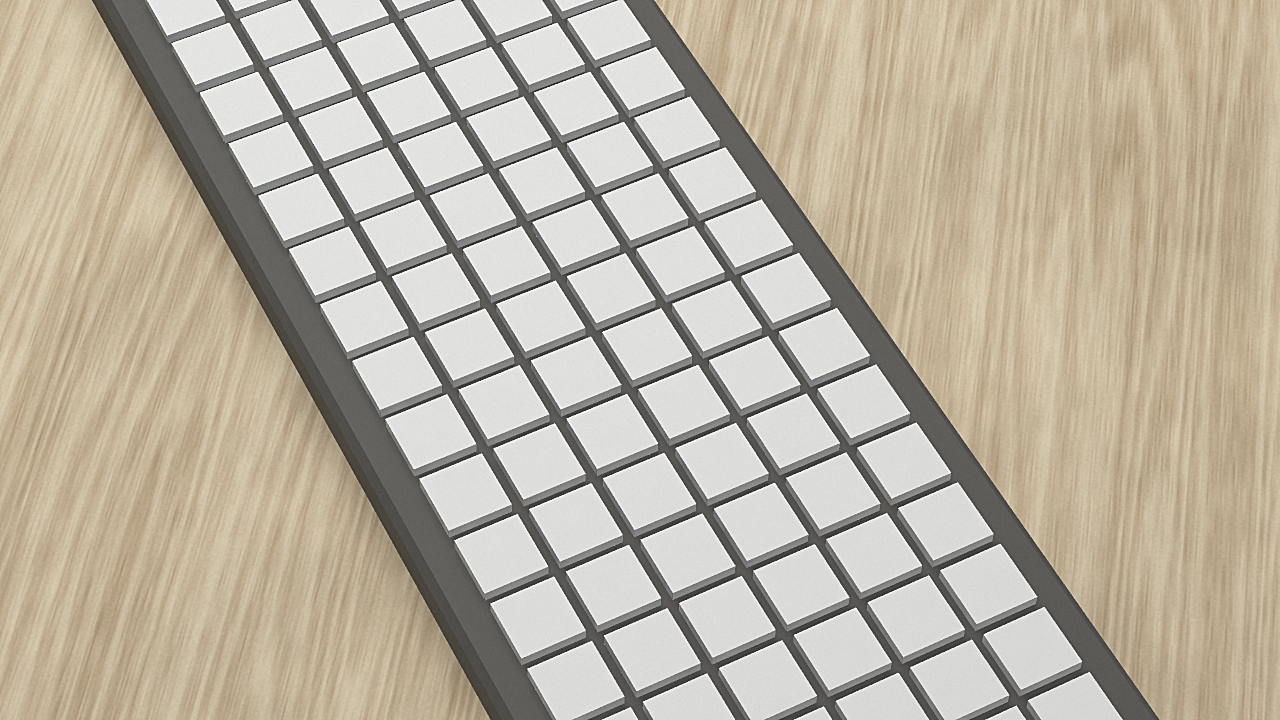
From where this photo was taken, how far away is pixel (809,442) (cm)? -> 71.1 centimetres
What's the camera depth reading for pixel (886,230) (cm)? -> 77.2 centimetres
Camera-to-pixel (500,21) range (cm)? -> 79.0 centimetres
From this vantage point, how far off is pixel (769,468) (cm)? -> 71.0 centimetres
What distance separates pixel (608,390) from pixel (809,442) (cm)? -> 4.9 centimetres
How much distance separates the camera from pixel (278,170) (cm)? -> 75.9 centimetres
